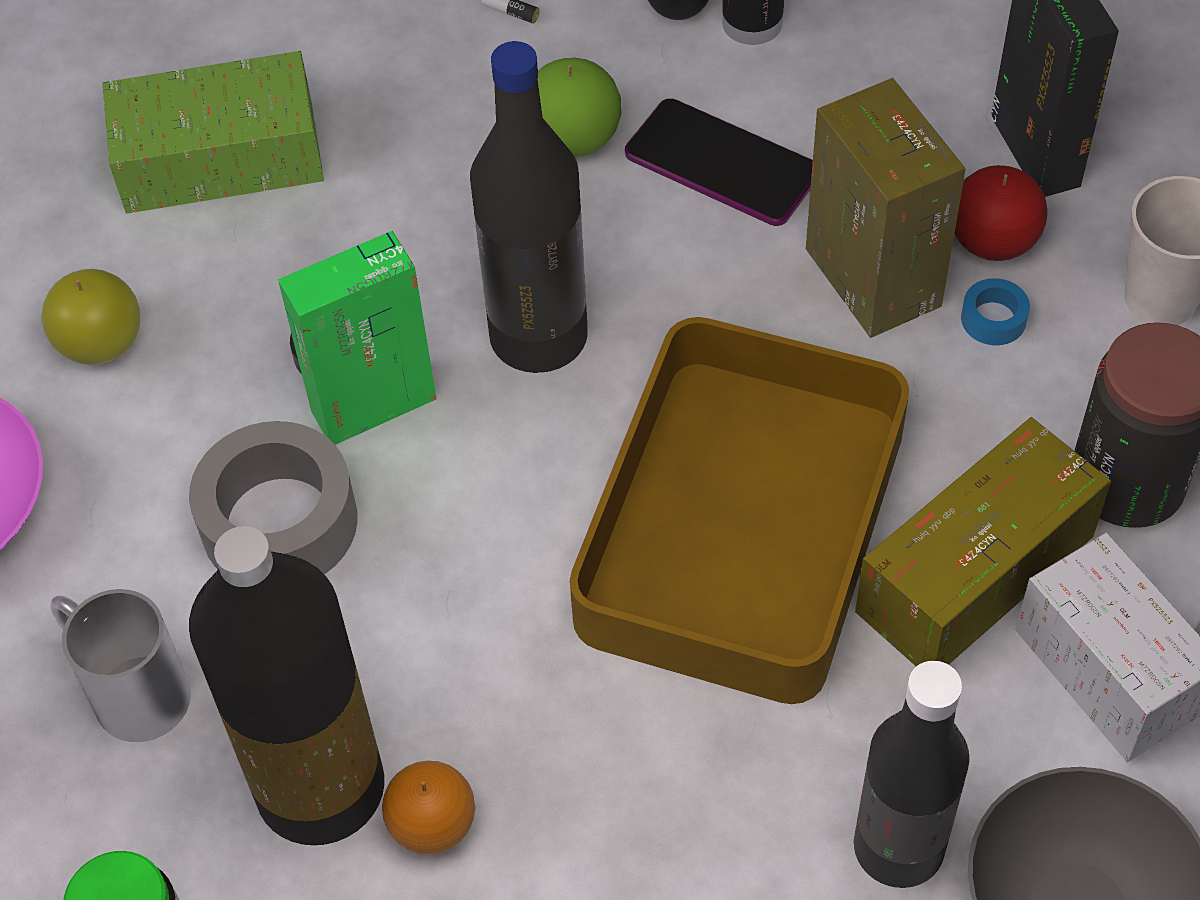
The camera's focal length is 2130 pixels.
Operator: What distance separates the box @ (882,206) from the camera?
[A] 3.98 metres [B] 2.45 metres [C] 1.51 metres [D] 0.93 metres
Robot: C
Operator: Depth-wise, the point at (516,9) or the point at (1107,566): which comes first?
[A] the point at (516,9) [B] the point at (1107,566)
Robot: B
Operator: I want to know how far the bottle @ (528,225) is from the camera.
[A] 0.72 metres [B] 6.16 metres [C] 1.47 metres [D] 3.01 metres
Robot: C
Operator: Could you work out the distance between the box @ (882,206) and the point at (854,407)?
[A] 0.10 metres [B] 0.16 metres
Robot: B
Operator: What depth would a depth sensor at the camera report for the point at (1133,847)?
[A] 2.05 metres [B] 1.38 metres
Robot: B
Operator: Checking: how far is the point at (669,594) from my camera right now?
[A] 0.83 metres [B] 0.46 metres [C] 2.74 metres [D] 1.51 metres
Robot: D
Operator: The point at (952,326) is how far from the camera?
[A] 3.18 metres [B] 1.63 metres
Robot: B
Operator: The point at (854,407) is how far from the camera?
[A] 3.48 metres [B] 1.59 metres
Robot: B
